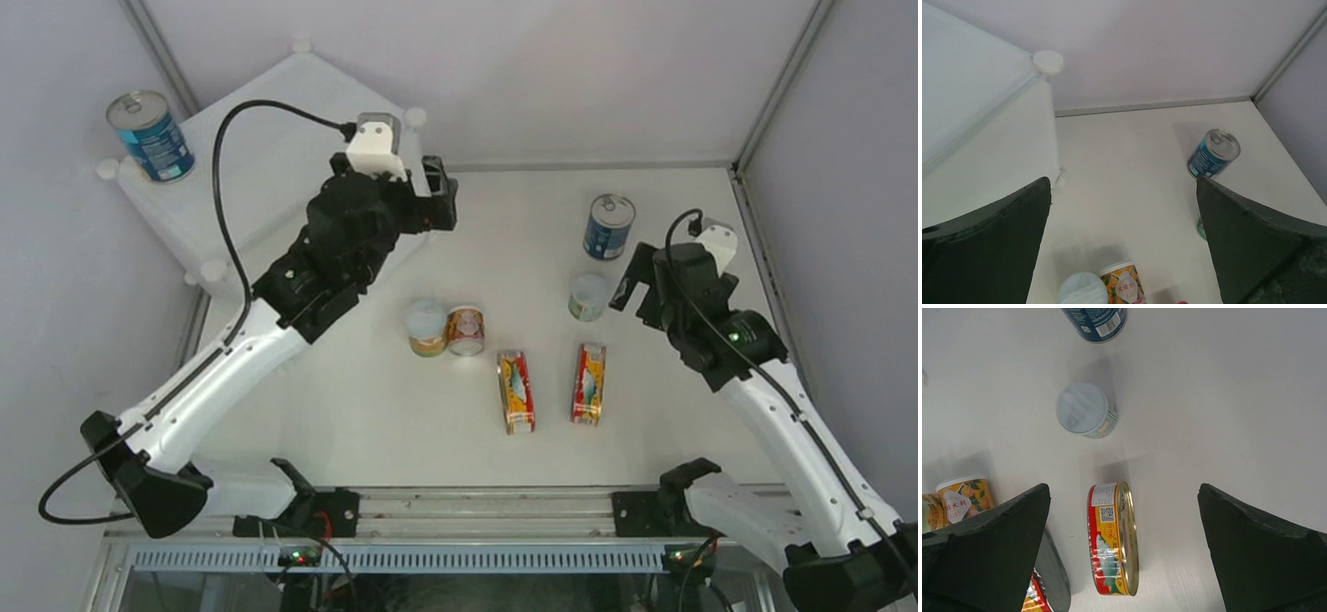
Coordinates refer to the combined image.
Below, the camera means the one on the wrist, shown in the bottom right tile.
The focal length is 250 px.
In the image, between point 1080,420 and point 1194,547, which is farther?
point 1194,547

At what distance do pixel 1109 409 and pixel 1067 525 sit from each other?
0.189 metres

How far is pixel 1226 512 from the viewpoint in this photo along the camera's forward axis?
0.105 meters

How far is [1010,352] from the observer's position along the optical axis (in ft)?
1.361

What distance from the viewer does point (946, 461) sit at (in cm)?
42.9

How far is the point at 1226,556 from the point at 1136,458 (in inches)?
10.32

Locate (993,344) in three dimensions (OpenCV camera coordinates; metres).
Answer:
(-0.230, -0.198, 0.422)

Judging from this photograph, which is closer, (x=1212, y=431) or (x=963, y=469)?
(x=1212, y=431)

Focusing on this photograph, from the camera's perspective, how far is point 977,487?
1.204ft

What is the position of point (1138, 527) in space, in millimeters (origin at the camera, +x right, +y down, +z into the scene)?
(17, 98, 359)

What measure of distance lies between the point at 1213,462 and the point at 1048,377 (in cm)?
28.8

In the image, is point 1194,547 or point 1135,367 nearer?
point 1194,547

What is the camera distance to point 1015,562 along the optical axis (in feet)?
0.339

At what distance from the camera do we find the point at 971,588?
75 mm

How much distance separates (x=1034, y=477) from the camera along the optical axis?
0.395m

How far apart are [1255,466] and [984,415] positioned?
43.2cm

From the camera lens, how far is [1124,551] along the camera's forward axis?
292mm

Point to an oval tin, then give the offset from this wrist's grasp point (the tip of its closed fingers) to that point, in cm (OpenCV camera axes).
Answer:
[1112, 540], offset (-1.5, 7.9, 14.5)
